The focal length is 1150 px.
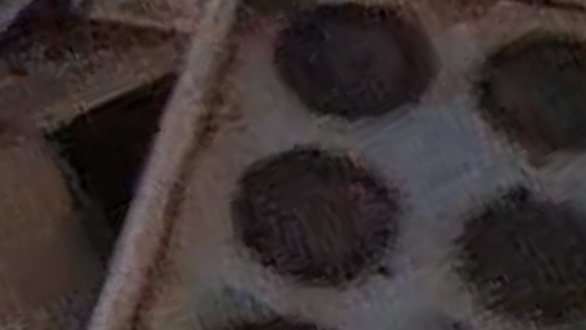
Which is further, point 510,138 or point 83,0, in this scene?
point 83,0

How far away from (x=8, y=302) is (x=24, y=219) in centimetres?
6.4

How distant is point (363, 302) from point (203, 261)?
0.284ft

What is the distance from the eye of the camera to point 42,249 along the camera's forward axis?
26.91 inches

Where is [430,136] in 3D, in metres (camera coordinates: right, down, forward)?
(0.079, -0.016, 0.674)

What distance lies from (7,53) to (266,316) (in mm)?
296

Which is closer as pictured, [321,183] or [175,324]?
[175,324]

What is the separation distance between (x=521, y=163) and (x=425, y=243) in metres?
0.079

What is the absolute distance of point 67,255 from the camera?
0.679 m

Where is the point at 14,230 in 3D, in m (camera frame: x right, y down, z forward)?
(-0.172, 0.040, 0.700)

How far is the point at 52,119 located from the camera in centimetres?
75.1

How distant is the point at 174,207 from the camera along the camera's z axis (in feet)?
1.982

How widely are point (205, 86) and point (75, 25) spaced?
178 mm

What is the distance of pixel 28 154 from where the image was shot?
2.407 ft

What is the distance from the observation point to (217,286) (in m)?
0.594

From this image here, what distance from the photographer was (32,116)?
0.751 m

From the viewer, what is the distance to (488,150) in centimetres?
67.1

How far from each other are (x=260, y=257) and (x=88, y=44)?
0.828 feet

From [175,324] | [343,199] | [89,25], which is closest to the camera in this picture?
[175,324]

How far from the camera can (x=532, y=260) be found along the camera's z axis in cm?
62.8

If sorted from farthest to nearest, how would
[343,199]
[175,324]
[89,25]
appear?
[89,25]
[343,199]
[175,324]

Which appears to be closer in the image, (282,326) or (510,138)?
(282,326)

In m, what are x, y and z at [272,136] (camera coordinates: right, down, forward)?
(-0.012, -0.016, 0.661)
